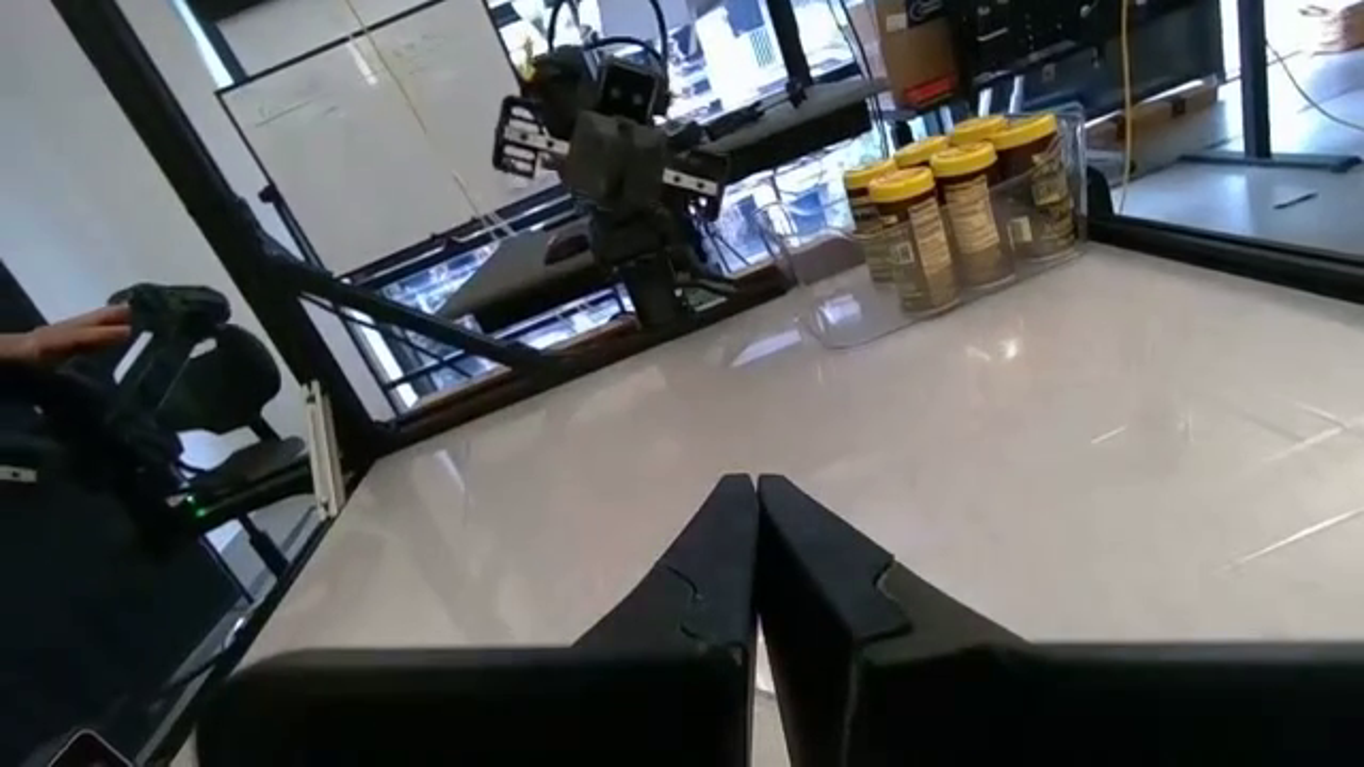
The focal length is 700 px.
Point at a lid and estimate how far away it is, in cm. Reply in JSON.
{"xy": [960, 160], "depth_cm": 52.6}
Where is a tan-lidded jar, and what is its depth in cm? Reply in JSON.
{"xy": [902, 190], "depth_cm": 52.2}
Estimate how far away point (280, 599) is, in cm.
54.8
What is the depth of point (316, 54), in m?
2.889
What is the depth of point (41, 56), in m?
2.719
